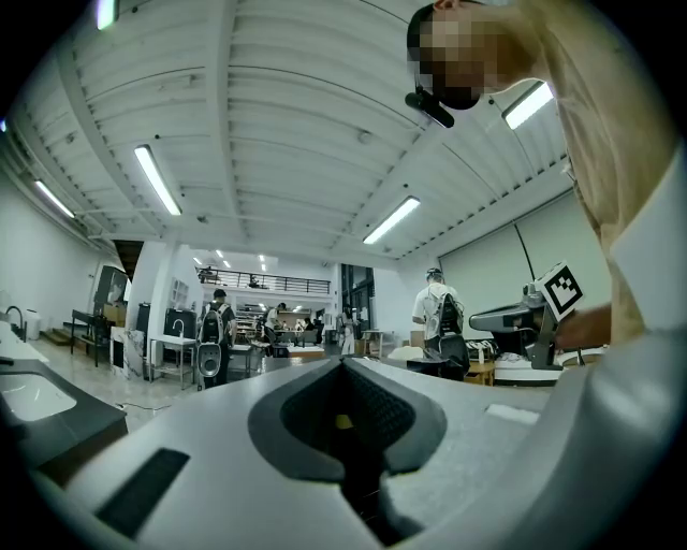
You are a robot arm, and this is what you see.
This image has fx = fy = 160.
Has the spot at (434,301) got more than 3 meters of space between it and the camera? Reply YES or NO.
NO

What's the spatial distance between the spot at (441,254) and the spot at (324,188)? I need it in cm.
approx. 277.2 centimeters

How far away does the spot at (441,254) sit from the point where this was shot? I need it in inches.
approx. 128.8 inches

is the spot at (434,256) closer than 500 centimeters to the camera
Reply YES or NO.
YES

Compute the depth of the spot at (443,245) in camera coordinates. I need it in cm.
approx. 321.5 centimeters

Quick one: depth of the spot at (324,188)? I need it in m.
approx. 2.112 meters

